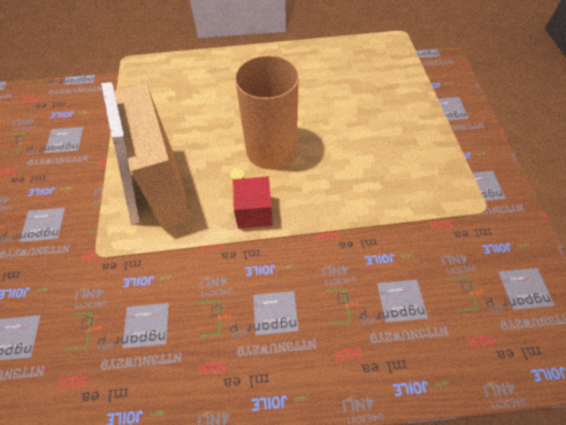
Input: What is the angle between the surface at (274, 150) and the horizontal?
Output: About 89°
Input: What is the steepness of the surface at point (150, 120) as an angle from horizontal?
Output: About 1°
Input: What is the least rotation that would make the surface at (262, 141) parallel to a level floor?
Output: About 90°
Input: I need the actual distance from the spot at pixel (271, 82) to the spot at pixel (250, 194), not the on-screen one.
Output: About 16.6cm
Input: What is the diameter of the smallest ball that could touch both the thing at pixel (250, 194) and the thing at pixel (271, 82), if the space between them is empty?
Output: About 4.8cm
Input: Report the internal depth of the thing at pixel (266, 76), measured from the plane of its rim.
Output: About 13.6cm
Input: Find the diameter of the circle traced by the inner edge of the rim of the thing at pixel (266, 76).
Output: About 7.9cm
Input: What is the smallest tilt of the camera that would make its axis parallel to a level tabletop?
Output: About 58°
